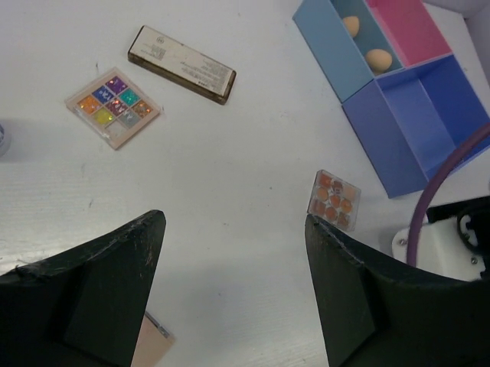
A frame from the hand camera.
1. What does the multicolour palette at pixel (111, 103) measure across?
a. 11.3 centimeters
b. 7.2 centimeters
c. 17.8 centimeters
b. 7.2 centimeters
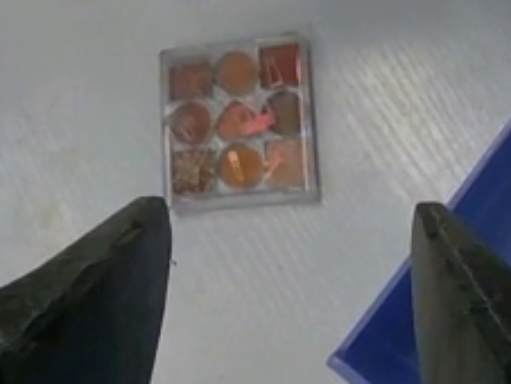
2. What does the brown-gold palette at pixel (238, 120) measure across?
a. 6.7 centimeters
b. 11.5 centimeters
a. 6.7 centimeters
